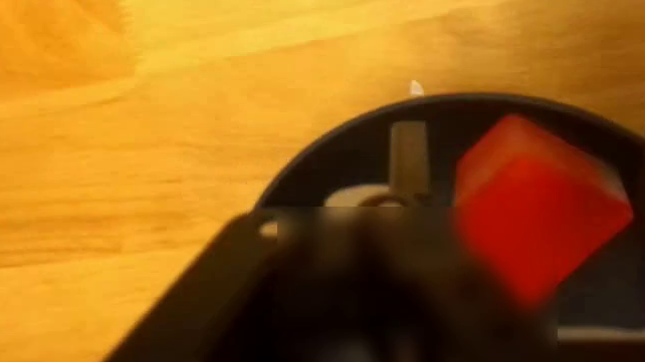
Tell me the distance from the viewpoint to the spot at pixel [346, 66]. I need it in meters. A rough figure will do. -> about 0.28 meters
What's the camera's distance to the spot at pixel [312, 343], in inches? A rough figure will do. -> about 5 inches
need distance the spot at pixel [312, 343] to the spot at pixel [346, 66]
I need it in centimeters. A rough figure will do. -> about 17 centimeters
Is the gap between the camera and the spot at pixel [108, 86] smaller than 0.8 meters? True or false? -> true
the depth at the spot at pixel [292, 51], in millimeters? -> about 284 millimeters
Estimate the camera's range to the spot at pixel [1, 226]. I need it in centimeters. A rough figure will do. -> about 37 centimeters
